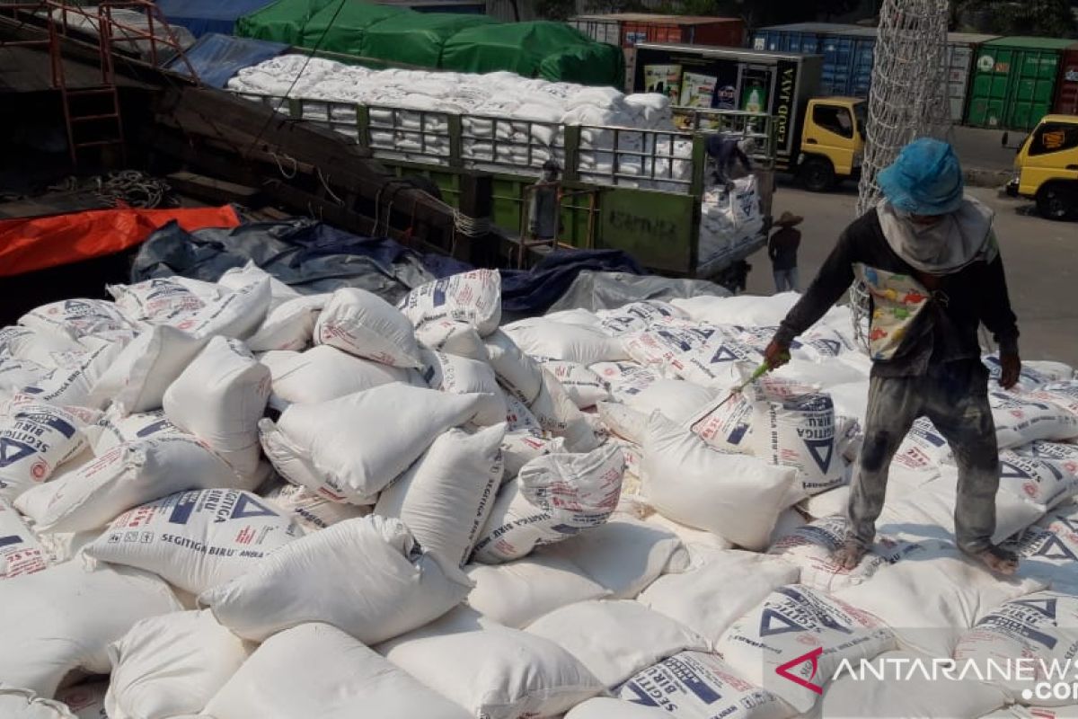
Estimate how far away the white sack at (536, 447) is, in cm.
356.2
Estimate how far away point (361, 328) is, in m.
3.826
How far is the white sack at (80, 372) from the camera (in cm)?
403.9
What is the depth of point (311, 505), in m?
3.330
